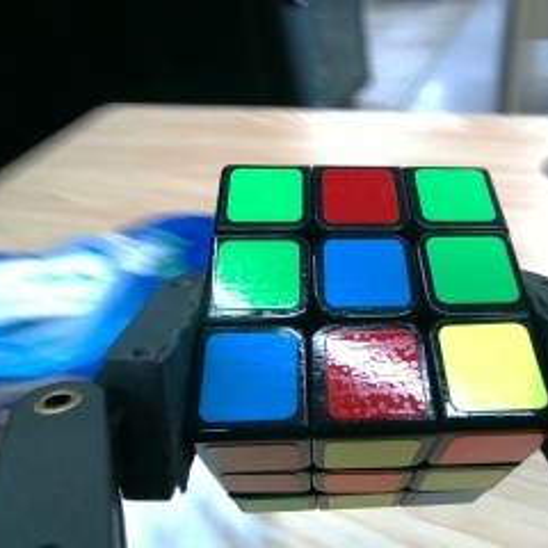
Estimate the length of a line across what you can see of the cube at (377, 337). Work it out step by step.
Real size: about 5.6 cm
Edges: (202, 337), (537, 337)
Apparent size = 537 - 202 = 335 px
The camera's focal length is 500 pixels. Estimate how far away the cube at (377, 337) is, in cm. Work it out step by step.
Depth = focal length * real size / apparent size = 500 * 5.6 / 335 = 8.4 cm
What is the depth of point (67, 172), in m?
0.508
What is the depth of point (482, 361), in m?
0.080
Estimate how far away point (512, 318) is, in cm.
8.5
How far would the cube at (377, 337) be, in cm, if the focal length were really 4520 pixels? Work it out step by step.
Depth = focal length * real size / apparent size = 4520 * 5.6 / 335 = 75.6 cm
